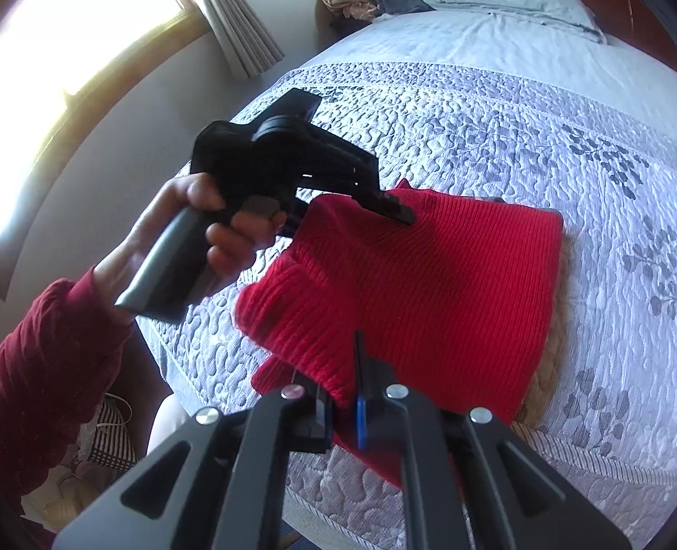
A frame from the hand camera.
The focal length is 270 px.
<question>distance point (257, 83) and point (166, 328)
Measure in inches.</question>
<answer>51.1</answer>
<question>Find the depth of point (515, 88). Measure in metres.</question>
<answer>0.365</answer>
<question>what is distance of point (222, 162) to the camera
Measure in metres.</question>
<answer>0.149</answer>
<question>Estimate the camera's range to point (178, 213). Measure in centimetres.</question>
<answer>15.0</answer>
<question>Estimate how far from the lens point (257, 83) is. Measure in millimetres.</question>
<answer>1080</answer>
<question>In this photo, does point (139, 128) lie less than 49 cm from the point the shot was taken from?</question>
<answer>no</answer>
